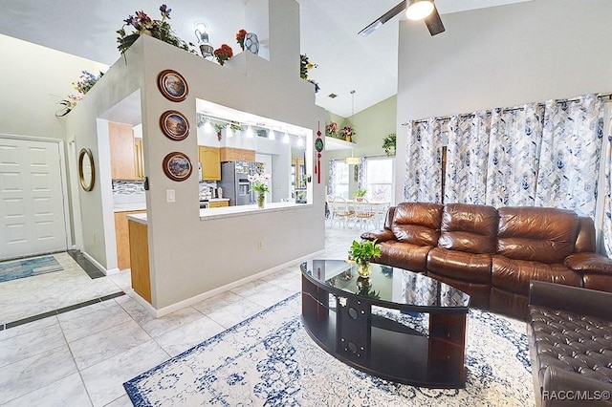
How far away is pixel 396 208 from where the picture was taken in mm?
3580

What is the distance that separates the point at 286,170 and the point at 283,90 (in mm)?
4309

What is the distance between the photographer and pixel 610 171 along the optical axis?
2.61 meters

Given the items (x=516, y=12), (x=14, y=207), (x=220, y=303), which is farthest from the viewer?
(x=14, y=207)

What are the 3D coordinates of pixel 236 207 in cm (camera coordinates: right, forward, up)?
(-95, 352, -6)

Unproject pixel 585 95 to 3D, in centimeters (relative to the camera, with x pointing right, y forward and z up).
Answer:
(311, 284, 121)

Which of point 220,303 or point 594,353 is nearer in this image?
point 594,353

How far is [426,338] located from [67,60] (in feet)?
22.3

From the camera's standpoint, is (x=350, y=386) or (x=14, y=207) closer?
(x=350, y=386)

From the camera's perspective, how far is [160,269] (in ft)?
7.74

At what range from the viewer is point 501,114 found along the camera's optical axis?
3.31 metres

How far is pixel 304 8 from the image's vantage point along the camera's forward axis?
3.77 metres

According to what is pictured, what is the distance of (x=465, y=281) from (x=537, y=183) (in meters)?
1.70

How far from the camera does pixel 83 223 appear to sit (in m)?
4.27

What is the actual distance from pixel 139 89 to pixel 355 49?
4266mm

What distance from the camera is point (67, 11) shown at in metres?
2.99

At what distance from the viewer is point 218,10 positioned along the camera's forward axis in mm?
3387

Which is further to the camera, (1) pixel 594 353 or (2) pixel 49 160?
(2) pixel 49 160

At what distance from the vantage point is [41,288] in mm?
3100

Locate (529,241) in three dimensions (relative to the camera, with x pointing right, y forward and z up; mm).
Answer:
(2257, 2586, -382)

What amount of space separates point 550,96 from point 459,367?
3.41 m

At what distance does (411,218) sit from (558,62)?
2479 millimetres

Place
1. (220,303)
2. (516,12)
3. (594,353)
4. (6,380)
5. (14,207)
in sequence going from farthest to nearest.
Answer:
(14,207), (516,12), (220,303), (6,380), (594,353)
